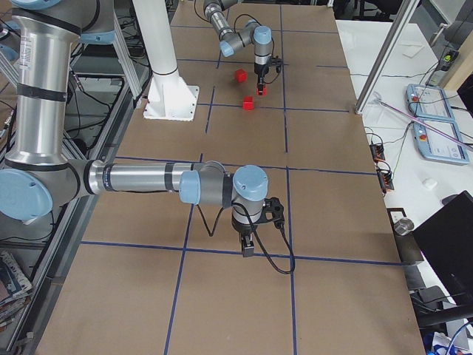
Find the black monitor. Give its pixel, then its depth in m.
(444, 239), 0.861 m
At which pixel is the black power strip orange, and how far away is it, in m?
(377, 150), 1.387 m
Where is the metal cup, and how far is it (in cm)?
(402, 227), 108.5 cm
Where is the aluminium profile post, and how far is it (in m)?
(405, 11), 1.020 m
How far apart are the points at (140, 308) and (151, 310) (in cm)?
3.6
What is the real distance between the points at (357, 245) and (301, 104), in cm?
79.7
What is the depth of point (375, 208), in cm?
111.9
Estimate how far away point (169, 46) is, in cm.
118.8
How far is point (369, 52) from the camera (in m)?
1.950
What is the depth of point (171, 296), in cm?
93.1
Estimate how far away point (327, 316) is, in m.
0.895
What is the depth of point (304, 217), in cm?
110.0
